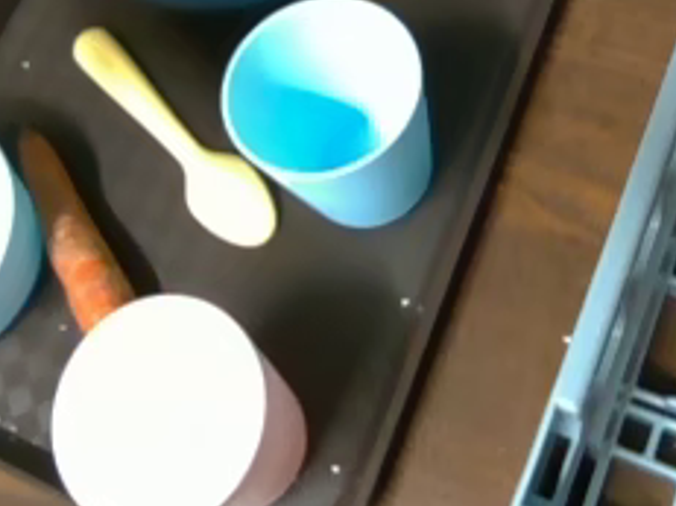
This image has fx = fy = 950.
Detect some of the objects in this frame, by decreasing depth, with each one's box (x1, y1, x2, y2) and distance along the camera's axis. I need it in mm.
yellow spoon: [73, 29, 275, 249]; 432 mm
orange carrot: [20, 132, 135, 331]; 407 mm

